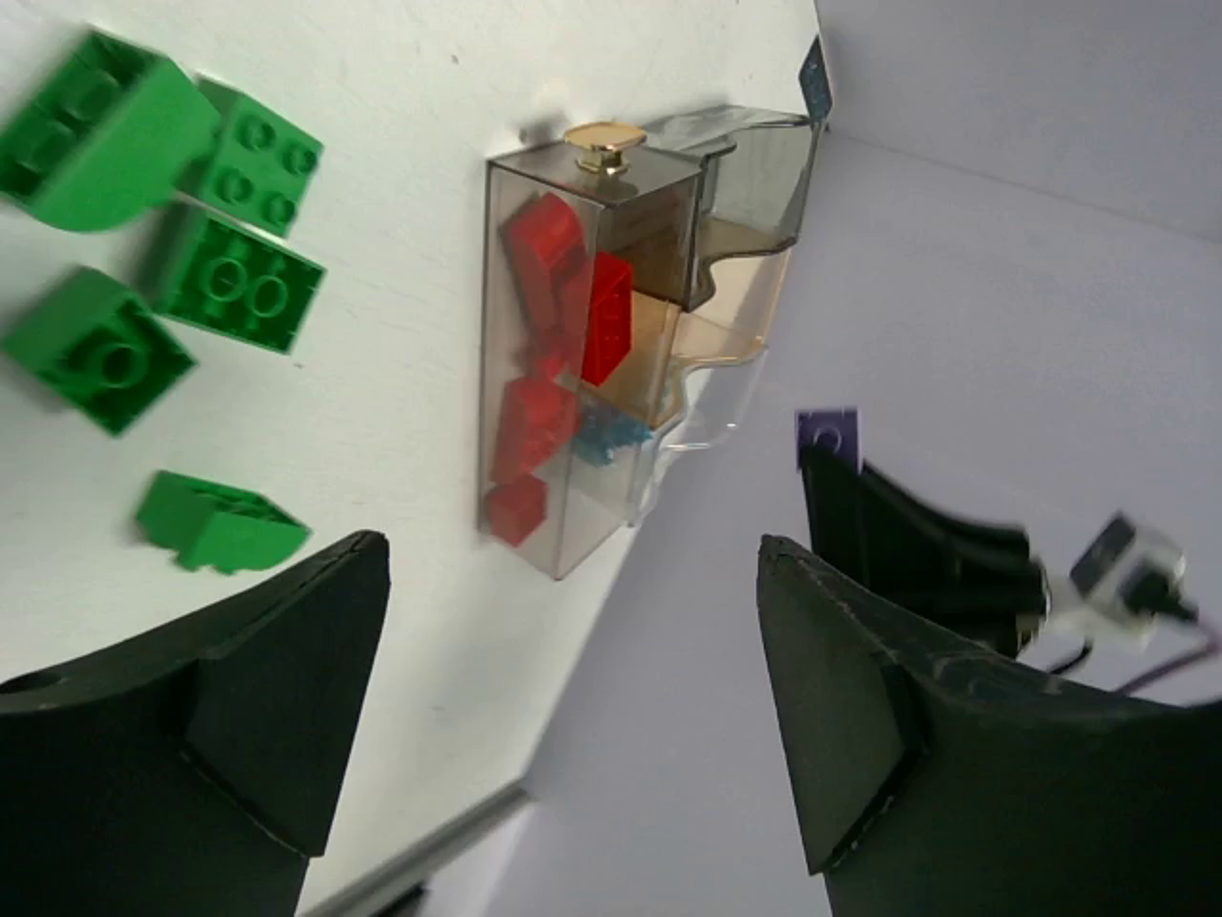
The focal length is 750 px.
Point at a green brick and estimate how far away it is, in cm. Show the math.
Pixel: (90, 339)
Endpoints: (57, 392), (144, 306)
Size in pixels = sqrt((144 - 57)^2 + (392 - 306)^2) = 122 px
Actual size: about 3.1 cm
Depth = focal length * actual size / size in pixels = 750 * 3.1 / 122 = 19.1 cm
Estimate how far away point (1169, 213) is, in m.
0.59
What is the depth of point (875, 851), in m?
0.09
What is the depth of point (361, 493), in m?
0.35
